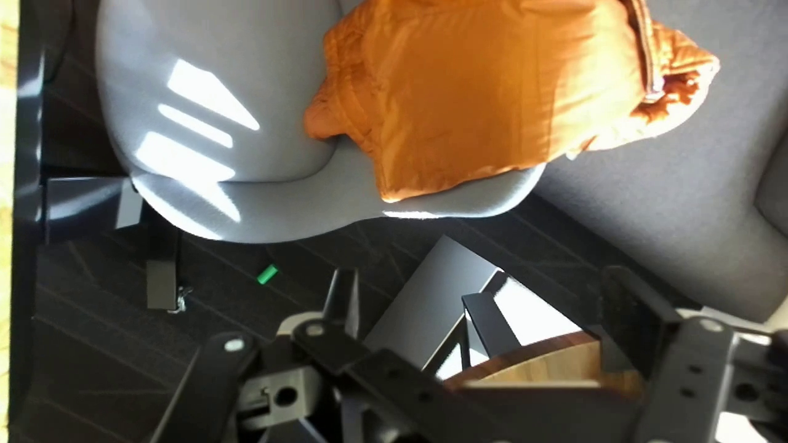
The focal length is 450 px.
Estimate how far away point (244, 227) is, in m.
0.891
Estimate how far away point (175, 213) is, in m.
0.877
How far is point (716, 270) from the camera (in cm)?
113.6
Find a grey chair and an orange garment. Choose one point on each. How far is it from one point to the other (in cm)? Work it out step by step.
Grey chair: pixel (296, 209), depth ≈ 91.3 cm
Orange garment: pixel (480, 93), depth ≈ 55.8 cm
Difference across the image ≈ 33.4 cm
Depth difference = 91.3 - 55.8 = 35.5 cm
Distance = sqrt(difference across the image^2 + depth difference^2) = sqrt(33.4^2 + 35.5^2) = 48.7 cm
